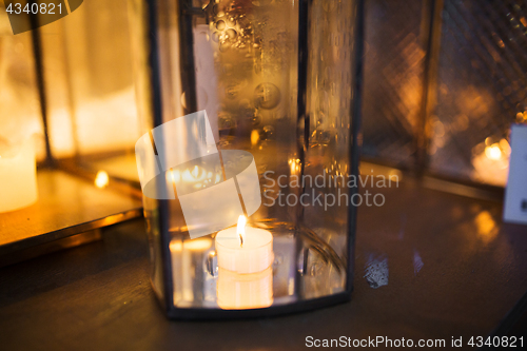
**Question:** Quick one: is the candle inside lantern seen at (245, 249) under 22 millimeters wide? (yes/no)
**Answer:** No

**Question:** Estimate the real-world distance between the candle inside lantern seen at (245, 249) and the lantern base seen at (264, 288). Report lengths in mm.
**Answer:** 29 millimeters

